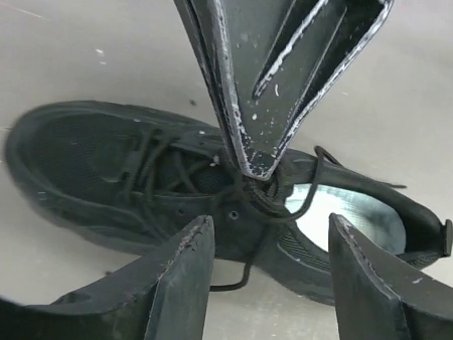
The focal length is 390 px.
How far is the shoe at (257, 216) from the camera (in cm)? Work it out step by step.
Real size ≈ 25.4 cm
Edges: (5, 158), (437, 258)
Size in pixels = sqrt((437 - 5)^2 + (258 - 158)^2) = 443 px
Distance from the camera = focal length * real size / size in pixels = 390 * 25.4 / 443 = 22.4 cm
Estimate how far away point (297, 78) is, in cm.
14.1
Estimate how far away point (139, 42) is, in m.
0.324
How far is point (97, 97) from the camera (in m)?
0.305
